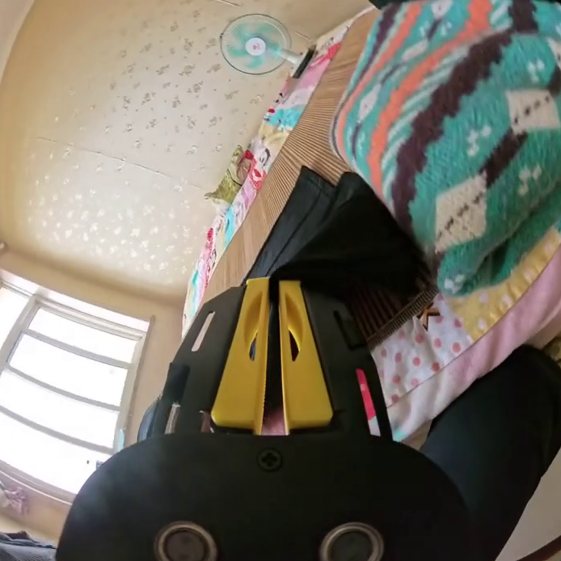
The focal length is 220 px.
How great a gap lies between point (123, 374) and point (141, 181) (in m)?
1.568

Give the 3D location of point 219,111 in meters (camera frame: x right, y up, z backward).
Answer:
(-0.364, 1.052, -1.141)

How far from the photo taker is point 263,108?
1.177 m

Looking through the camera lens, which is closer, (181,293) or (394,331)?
(394,331)

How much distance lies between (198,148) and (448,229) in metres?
1.563

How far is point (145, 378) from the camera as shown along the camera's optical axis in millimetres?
1501

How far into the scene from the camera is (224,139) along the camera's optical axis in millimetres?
1263

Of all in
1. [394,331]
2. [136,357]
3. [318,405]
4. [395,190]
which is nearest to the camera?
[318,405]

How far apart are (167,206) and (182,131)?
0.555 meters

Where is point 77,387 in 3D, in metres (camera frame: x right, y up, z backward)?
(-1.615, -0.856, -1.219)

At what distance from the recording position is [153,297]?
203.7 centimetres

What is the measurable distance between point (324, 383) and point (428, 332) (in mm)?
157

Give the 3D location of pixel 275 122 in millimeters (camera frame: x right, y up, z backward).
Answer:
(-17, 802, -989)

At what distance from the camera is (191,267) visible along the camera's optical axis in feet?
6.196

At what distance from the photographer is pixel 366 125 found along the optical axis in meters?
0.159

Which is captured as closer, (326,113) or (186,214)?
(326,113)

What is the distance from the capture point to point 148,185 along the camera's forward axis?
1.352 metres

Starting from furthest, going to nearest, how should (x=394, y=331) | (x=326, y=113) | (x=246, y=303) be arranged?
(x=326, y=113) > (x=394, y=331) > (x=246, y=303)

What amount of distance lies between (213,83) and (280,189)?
3.544 ft

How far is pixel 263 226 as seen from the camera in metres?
0.659

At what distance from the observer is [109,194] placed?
1314 mm

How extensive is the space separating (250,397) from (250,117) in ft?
5.137

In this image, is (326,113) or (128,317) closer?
(326,113)
